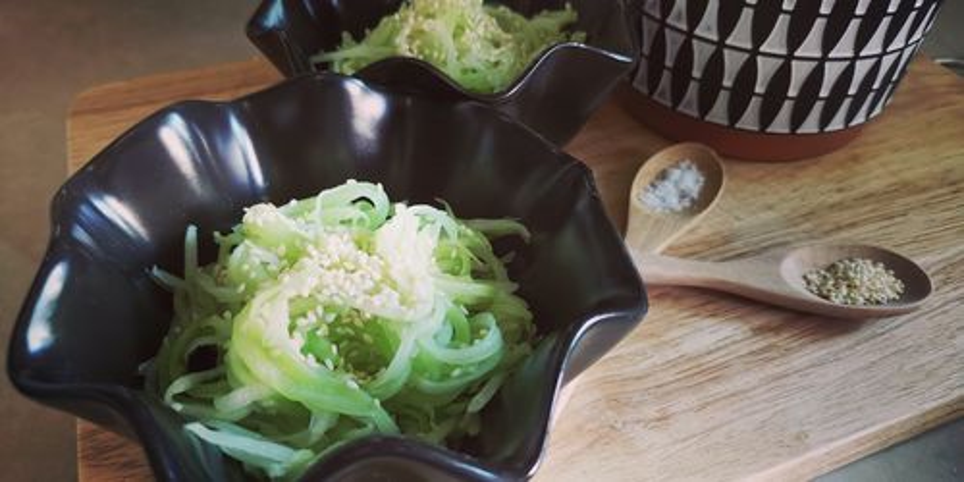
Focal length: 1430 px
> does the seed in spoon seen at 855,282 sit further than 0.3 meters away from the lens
yes
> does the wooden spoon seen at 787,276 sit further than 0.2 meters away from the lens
yes
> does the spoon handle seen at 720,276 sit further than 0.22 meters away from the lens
yes
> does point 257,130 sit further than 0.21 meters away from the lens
yes
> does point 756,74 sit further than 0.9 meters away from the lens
no
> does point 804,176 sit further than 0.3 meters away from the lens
yes
